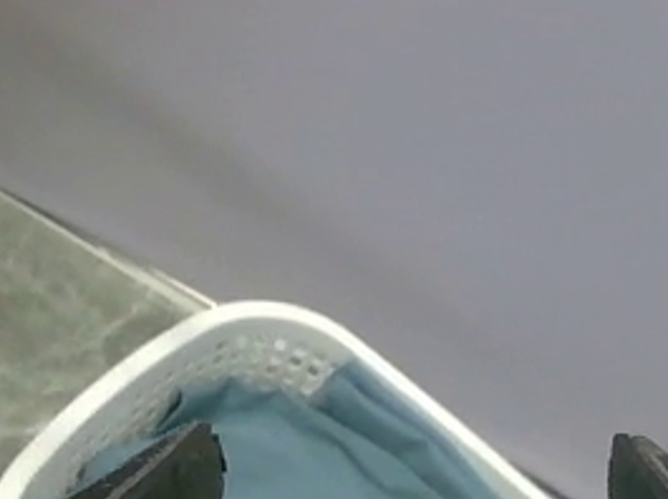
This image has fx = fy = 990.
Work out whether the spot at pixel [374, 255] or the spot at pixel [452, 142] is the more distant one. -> spot at pixel [374, 255]
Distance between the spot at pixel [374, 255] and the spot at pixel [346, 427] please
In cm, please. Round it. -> 10
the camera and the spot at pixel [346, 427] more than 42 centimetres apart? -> yep
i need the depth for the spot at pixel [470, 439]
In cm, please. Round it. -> 55
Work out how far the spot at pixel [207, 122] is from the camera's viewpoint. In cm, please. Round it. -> 57
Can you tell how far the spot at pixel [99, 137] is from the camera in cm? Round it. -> 61
